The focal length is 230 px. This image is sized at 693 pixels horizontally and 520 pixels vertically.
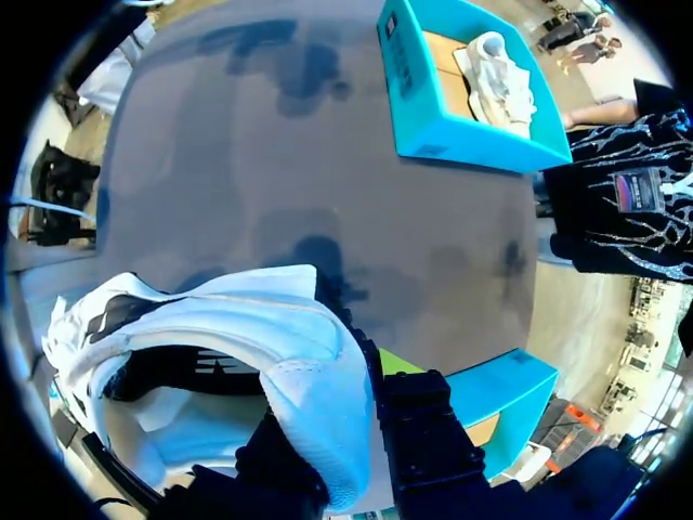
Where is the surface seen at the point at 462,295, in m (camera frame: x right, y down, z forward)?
(0.181, 0.051, 0.378)

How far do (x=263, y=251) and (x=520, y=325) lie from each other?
21.55 inches

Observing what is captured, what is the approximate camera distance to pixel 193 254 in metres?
0.284

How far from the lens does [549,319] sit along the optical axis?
1.513m

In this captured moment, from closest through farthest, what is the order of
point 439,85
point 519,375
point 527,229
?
point 439,85 < point 519,375 < point 527,229

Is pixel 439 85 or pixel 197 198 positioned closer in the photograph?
pixel 439 85

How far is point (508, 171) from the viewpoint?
0.369m

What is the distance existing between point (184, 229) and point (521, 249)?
0.629m

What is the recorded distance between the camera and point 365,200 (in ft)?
1.068

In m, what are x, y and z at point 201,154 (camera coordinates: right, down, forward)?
(-0.254, -0.179, 0.265)

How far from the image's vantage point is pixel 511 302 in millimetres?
408

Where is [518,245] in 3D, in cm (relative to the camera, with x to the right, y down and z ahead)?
(32.6, -4.4, 39.4)

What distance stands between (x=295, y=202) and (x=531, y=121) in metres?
0.452

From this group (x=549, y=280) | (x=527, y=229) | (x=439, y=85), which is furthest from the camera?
(x=549, y=280)

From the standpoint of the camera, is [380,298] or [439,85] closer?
[439,85]

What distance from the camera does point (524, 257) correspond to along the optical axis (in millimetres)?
402

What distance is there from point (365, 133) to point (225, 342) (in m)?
0.339

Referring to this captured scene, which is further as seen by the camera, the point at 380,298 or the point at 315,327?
the point at 380,298

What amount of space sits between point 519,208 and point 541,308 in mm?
1678

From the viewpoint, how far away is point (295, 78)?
10.83 inches

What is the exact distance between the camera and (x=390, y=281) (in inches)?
13.71

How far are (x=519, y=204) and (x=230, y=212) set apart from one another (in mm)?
534

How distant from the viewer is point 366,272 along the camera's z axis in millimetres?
340
